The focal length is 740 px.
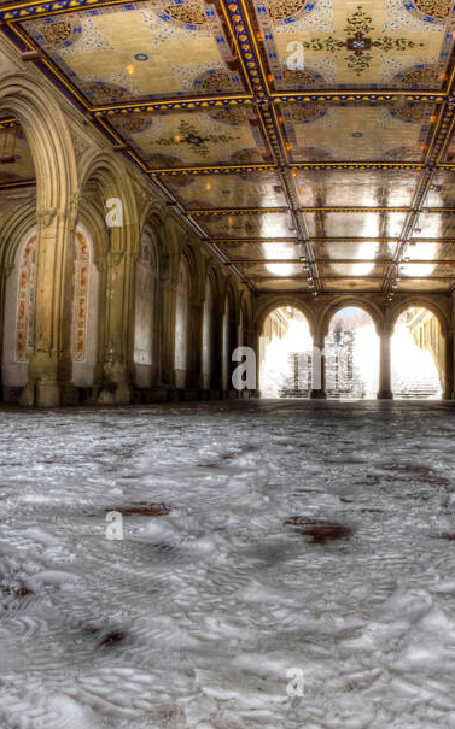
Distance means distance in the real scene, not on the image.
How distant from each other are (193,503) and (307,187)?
15.1 meters

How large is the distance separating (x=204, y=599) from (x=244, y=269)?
975 inches

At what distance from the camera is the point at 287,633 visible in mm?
1245

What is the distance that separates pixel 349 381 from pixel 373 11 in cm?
2896

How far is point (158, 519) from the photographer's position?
2.18 meters

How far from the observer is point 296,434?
5515mm

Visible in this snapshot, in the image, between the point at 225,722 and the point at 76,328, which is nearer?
the point at 225,722

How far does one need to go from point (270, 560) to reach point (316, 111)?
12.4m

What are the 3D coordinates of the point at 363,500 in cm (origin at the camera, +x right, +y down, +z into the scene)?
(48, 48, 248)

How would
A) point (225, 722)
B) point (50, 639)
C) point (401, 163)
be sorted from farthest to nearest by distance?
point (401, 163) > point (50, 639) > point (225, 722)

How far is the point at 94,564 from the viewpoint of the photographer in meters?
1.73

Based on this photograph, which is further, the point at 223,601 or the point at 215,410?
the point at 215,410

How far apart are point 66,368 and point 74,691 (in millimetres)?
12707

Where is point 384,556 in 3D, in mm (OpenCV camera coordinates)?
(384, 470, 1732)

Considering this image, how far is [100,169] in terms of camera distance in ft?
49.1

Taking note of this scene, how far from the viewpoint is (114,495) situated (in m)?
2.59

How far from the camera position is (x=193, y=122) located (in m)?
13.6

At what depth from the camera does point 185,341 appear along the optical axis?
20976mm

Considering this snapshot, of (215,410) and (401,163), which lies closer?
(215,410)

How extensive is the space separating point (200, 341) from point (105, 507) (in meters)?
20.2

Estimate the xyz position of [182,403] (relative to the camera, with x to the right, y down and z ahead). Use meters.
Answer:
(-1.07, 1.03, 18.78)

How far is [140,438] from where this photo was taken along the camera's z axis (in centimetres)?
512

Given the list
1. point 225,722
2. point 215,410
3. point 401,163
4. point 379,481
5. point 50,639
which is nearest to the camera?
point 225,722
